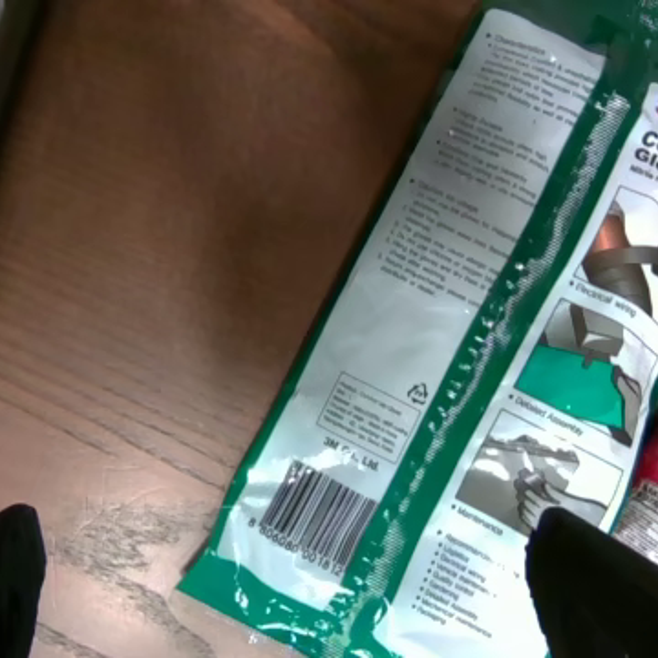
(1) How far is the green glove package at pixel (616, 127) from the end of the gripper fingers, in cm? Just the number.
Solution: 21
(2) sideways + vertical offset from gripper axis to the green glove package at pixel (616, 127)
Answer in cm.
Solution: right by 13; up by 5
